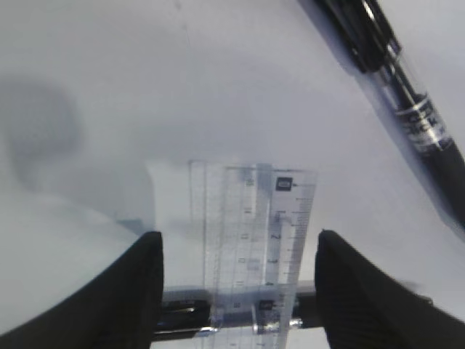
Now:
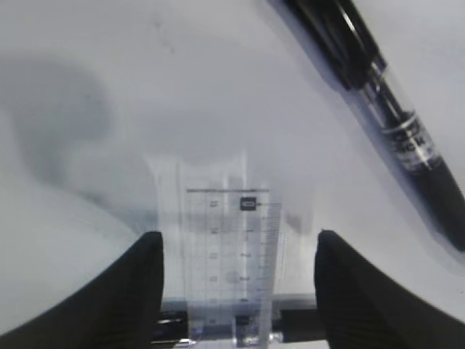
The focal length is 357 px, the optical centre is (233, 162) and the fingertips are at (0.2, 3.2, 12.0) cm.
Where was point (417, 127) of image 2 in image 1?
[430, 108]
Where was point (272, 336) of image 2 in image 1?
[292, 322]
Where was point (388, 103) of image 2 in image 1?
[402, 85]
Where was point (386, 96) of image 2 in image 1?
[401, 78]
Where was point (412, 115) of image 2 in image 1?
[424, 97]
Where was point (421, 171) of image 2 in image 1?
[433, 152]
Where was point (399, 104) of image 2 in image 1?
[412, 86]
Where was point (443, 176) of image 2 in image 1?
[453, 157]
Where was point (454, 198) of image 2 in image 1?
[464, 179]
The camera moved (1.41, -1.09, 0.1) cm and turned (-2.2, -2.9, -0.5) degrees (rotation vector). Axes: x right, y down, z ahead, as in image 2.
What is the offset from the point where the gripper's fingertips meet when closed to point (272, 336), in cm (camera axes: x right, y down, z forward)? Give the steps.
Same point in image 1: (292, 322)
Lens distortion: small
With the camera's turn undone = (292, 322) rotated by (2.2, 2.9, 0.5) degrees = (308, 308)
Parallax in x = 308 - 272 = 36 px
Pixels from centre = 308 - 233 = 75 px
Depth = (focal length · move right - pixels from centre · move ahead) / parallax = (357 · 1.41 - 75 · 0.1) / 36 = (503.37 - 7.5) / 36 = 495.87 / 36 = 13.8 cm
Right of the camera = (x - centre x) · depth / focal length = (272 - 233) · 13.8 / 357 = 1.5 cm
Down from the camera = (y - centre y) · depth / focal length = (336 - 162) · 13.8 / 357 = 6.7 cm
From the fingertips = (right, down, depth) - fingertips = (1.5, 6.7, 13.8) - (0.2, 3.2, 12.0) = (1.3, 3.5, 1.8) cm
Is that point where the fingertips would close? no
